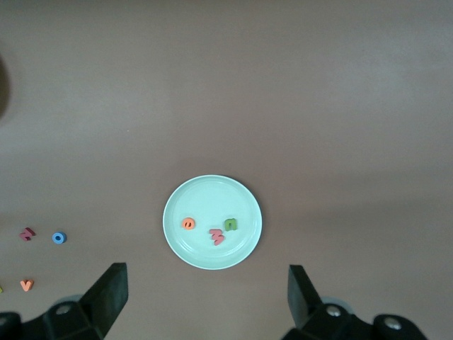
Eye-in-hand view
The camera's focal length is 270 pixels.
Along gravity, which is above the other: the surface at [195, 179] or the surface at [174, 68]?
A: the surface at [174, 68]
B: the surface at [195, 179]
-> B
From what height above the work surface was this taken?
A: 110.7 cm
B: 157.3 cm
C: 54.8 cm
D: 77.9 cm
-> C
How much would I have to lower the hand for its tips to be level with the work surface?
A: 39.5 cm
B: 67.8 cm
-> A
